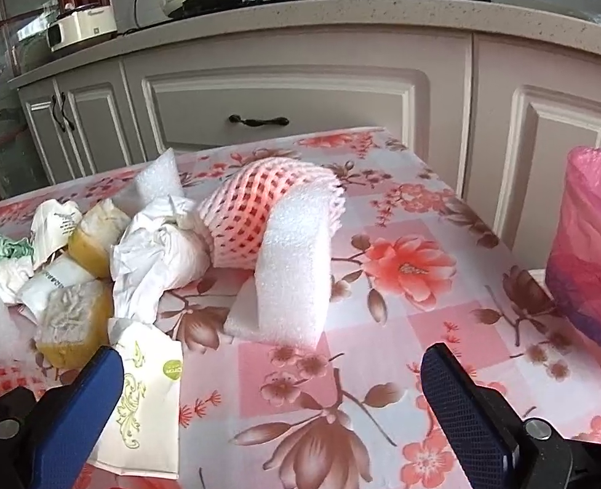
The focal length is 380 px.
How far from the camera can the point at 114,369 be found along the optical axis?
0.100m

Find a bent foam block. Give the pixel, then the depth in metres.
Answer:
(287, 271), 0.198 metres

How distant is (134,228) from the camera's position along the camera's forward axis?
0.872 ft

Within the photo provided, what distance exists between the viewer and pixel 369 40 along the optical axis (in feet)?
1.584

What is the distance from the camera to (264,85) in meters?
0.616

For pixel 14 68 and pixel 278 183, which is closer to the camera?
pixel 278 183

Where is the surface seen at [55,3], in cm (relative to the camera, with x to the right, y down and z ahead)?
(-109.9, -112.2, 121.0)

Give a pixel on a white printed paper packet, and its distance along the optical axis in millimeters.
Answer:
(141, 406), 167 millimeters

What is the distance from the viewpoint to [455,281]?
26.9 cm

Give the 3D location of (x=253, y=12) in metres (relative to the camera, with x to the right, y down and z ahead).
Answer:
(-0.067, -0.364, 0.512)

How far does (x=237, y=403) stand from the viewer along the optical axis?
7.95 inches

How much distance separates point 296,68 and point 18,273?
0.497 metres

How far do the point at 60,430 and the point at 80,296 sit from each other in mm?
201

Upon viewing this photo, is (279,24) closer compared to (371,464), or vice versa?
(371,464)

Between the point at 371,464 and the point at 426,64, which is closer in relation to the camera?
the point at 371,464

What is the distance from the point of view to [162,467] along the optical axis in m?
0.157

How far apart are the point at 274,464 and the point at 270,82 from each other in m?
0.587

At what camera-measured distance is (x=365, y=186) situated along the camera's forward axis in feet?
1.308

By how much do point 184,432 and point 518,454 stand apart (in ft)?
0.581
